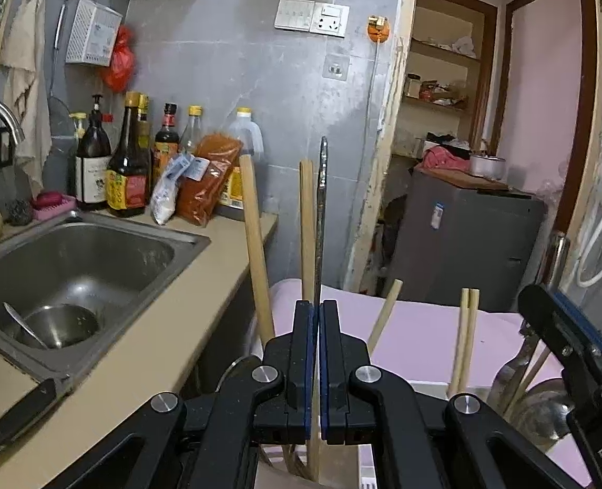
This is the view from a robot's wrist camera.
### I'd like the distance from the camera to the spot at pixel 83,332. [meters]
0.45 m

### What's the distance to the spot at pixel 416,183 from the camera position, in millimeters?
1450 mm

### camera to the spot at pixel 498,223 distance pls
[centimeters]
111 cm

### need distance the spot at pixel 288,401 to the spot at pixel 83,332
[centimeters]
53 cm

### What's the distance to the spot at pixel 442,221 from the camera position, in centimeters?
117 cm

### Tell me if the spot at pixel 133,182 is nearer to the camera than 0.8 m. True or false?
true

